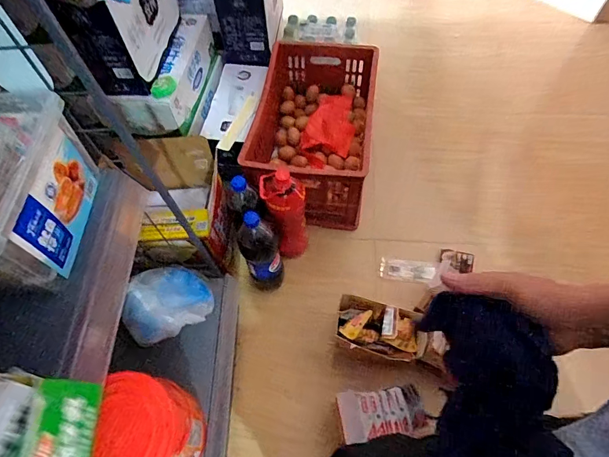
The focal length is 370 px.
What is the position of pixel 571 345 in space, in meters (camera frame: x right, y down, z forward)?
(0.248, 0.109, 0.345)

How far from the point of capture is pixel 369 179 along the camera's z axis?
1.119 m

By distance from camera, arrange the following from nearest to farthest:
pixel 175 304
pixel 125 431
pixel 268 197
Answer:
pixel 125 431
pixel 175 304
pixel 268 197

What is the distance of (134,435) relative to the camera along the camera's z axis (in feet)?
1.648

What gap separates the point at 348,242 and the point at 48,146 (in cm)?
77.6

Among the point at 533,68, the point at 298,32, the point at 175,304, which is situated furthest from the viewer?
the point at 533,68

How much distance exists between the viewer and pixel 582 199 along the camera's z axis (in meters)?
1.057

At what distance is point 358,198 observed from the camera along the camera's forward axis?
961 millimetres

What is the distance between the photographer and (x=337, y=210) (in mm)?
997

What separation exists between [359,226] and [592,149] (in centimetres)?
75.3

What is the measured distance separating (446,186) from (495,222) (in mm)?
171

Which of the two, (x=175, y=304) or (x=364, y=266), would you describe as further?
(x=364, y=266)

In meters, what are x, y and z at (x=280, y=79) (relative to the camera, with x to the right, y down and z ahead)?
(-0.073, -0.450, 1.125)

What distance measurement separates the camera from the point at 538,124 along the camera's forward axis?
116.2 cm

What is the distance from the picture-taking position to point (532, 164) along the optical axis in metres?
1.123

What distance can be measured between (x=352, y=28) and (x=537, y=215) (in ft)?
2.461

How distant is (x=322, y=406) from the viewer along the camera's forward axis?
0.833 meters

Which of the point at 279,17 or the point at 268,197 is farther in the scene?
the point at 279,17

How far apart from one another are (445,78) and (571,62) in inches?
15.14

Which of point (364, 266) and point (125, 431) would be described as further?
point (364, 266)

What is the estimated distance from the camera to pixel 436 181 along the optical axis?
113.4 cm

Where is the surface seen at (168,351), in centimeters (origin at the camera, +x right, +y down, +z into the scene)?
(-26.1, 23.5, 70.7)

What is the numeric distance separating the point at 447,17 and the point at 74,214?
1.359m
